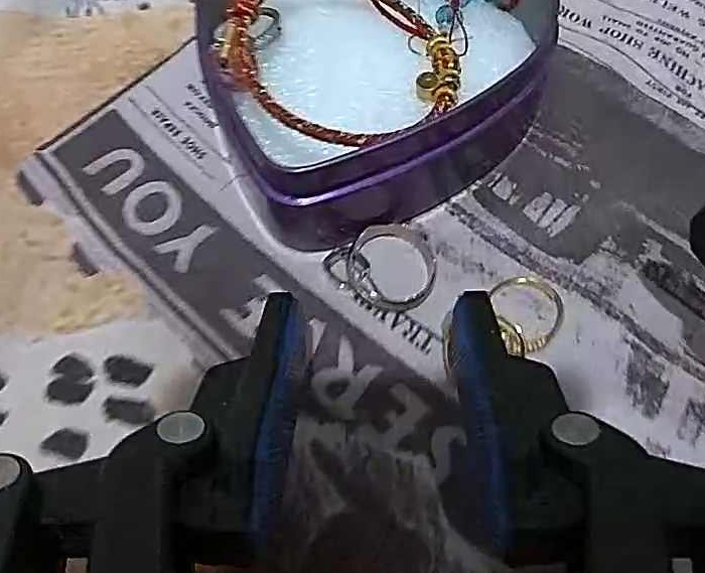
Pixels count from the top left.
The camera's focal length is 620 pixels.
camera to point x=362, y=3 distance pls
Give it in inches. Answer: Approximately 6.4 inches.
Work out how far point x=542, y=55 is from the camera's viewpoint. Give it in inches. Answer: Approximately 5.6 inches.
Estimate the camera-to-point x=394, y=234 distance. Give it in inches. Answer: Approximately 6.1 inches.
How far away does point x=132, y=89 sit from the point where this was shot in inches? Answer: Approximately 6.7 inches.
